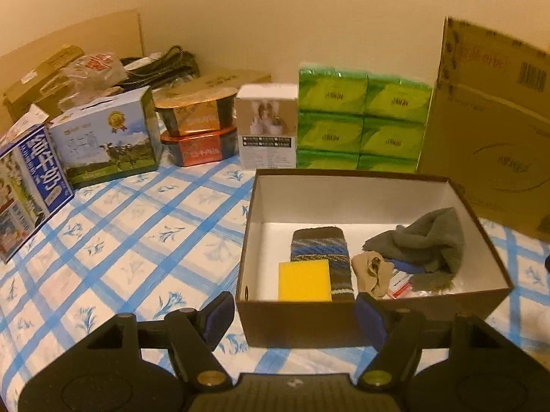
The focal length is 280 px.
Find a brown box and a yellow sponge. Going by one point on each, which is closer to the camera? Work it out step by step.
Brown box: pixel (365, 204), depth ~ 48.9 cm
Yellow sponge: pixel (302, 281), depth ~ 37.2 cm
Depths: 37.2 < 48.9
Closer to the camera: yellow sponge
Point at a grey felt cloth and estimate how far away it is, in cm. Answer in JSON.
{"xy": [431, 243], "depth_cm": 36.7}
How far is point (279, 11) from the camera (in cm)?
89.9
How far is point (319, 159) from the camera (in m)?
0.58
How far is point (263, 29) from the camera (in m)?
0.98
